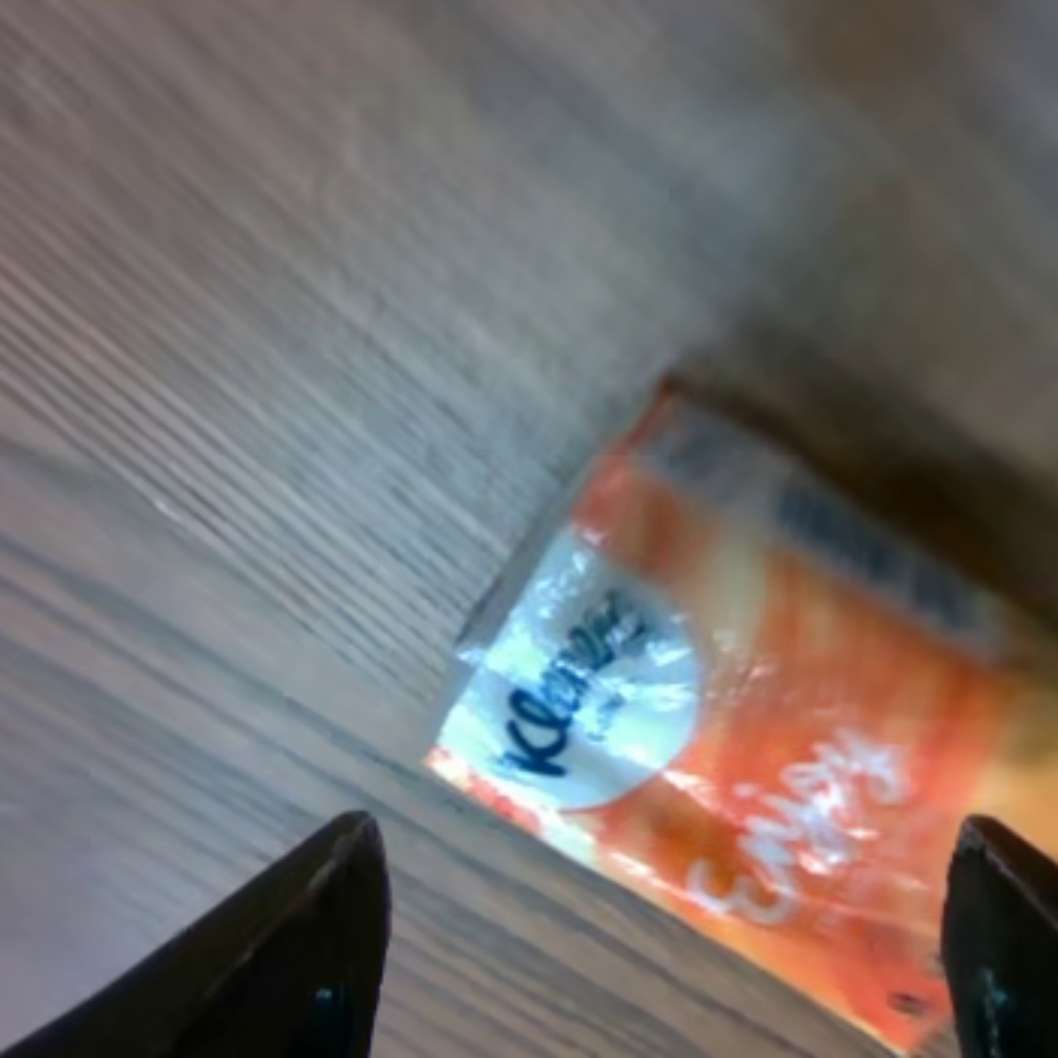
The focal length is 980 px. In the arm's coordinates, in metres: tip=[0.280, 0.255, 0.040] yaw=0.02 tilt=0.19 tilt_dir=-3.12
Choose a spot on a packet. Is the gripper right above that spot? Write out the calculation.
Packet: pixel (761, 697)
Where the gripper would land: (681, 786)
Error right in the picture ≈ 0.007 m
Error up in the picture ≈ 0.012 m
Picture right, in the arm's axes = (cos(yaw), sin(yaw)) = (cos(0.02), sin(0.02)) = (1.000, 0.020)
Picture up, in the arm's axes = (-sin(yaw), cos(yaw)) = (-0.020, 1.000)
Move = error right × picture right + error up × picture up = 0.007 × (1.000, 0.020) + 0.012 × (-0.020, 1.000) = (0.007, 0.012) m
New position = tip + move = (0.280, 0.255) + (0.007, 0.012) = (0.287, 0.267) m
Distance to move = √(0.007² + 0.012²) = 0.014 m
Lined up (within 0.02 m)? 0.014 < 0.02, so yes
